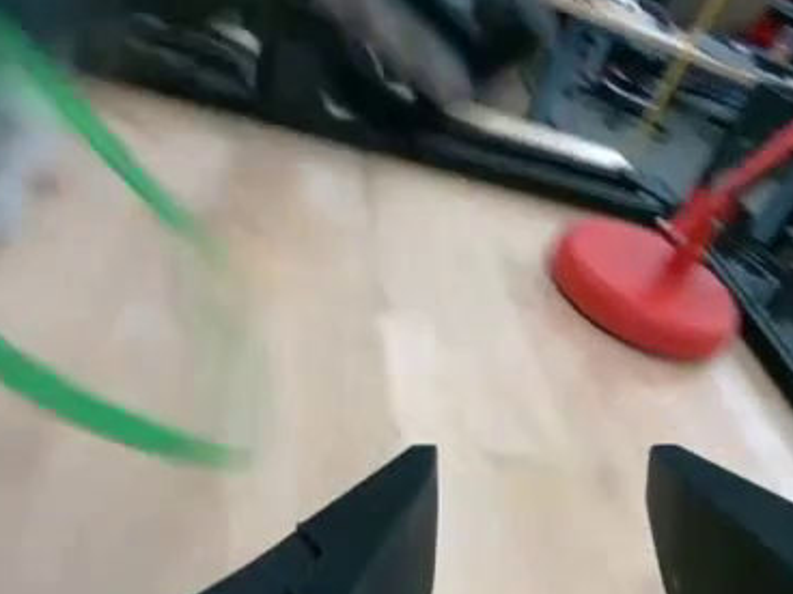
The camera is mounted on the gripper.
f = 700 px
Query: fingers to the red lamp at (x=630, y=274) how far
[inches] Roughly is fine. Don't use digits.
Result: sixteen inches
